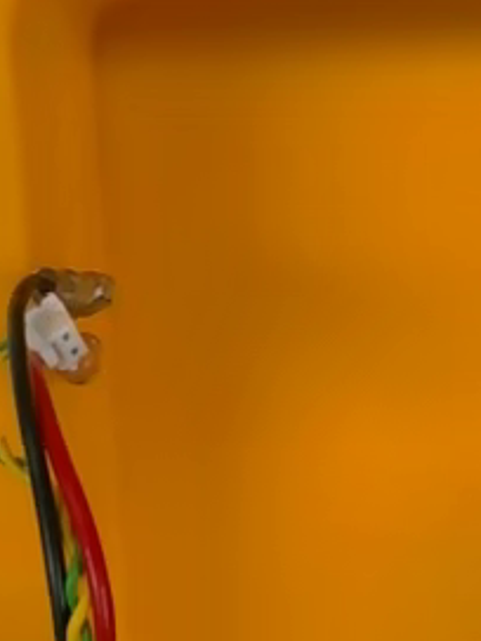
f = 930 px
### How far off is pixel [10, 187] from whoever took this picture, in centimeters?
11.5 cm

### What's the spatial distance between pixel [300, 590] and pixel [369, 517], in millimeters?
24 mm

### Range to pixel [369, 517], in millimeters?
208 mm

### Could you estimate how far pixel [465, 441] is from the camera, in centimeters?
20.3 cm

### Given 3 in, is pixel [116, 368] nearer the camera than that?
no

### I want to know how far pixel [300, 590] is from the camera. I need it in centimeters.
21.4 cm

